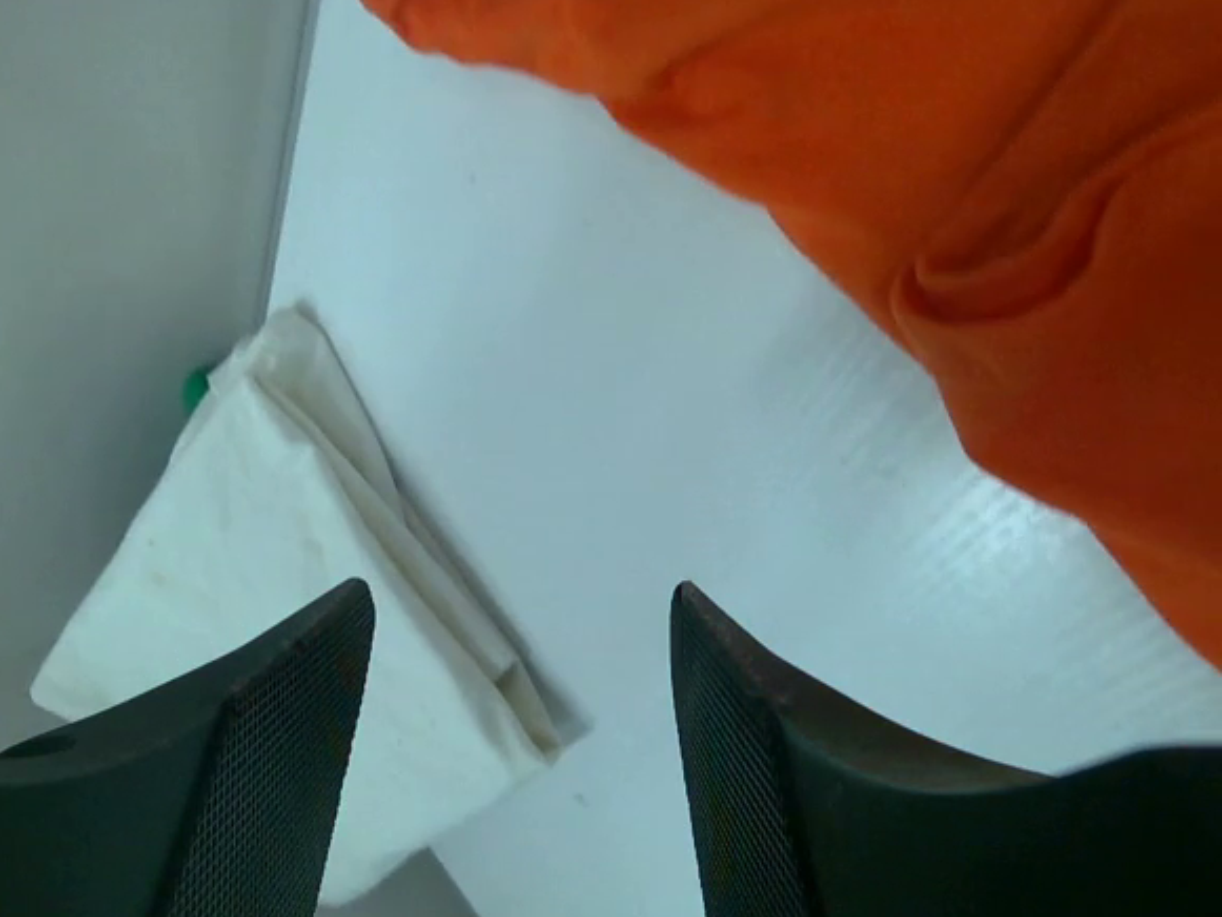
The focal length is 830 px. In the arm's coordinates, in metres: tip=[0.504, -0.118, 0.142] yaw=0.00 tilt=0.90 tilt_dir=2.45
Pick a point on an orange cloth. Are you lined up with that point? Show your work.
Orange cloth: at (991, 156)
Where the gripper would land, going straight down: (834, 450)
Gap right in the picture: about 0.032 m
Gap up in the picture: about 0.076 m
Picture right, in the arm's axes = (cos(yaw), sin(yaw)) = (cos(0.00), sin(0.00)) = (1.000, 0.000)
Picture up, in the arm's axes = (-sin(yaw), cos(yaw)) = (0.000, 1.000)
Move = gap right * picture right + gap up * picture up = 0.032 * (1.000, 0.000) + 0.076 * (0.000, 1.000) = (0.032, 0.076) m
Goal = tip + move = (0.504, -0.118) + (0.032, 0.076) = (0.536, -0.042) m
Distance to move = sqrt(0.032^2 + 0.076^2) = 0.082 m
Lined up (within 0.02 m)? 0.082 >= 0.02, so no
